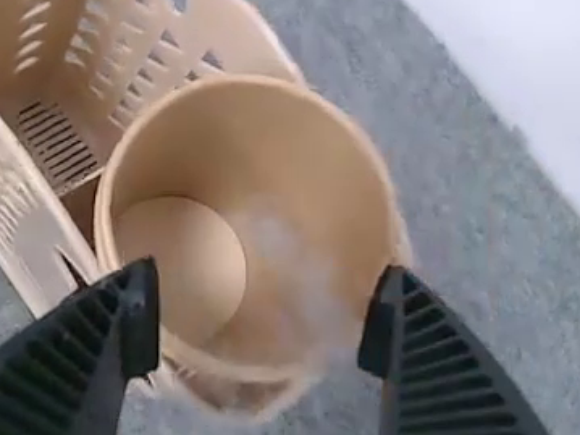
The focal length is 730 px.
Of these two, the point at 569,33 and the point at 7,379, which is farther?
the point at 569,33

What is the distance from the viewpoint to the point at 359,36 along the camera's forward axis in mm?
429

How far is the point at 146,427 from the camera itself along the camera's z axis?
1.047ft

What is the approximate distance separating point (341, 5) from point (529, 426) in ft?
1.198

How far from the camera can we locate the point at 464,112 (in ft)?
1.453

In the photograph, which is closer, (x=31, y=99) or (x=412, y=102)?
(x=31, y=99)

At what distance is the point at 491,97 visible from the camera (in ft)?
1.512

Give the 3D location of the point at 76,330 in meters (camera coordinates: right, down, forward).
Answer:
(-0.033, 0.018, 0.113)

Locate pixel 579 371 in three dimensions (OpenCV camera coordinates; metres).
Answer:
(0.157, 0.083, 0.427)

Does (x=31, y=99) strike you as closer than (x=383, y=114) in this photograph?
Yes

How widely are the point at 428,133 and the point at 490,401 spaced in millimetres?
336

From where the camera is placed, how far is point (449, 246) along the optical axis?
16.19 inches

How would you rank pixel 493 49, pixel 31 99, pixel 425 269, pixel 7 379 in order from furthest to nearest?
pixel 493 49
pixel 425 269
pixel 31 99
pixel 7 379

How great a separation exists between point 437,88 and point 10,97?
247 millimetres

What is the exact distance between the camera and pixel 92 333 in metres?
0.112

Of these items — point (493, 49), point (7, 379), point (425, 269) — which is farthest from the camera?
point (493, 49)

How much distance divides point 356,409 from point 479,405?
10.58 inches

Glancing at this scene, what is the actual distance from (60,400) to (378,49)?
1.203 ft

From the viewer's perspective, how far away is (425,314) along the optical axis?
0.120 meters

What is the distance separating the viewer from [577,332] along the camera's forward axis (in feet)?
1.420

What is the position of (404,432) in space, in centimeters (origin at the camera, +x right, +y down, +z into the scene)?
(1.4, 2.7, 9.6)

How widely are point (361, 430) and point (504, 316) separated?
0.109 m

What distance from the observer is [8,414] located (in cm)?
9.1
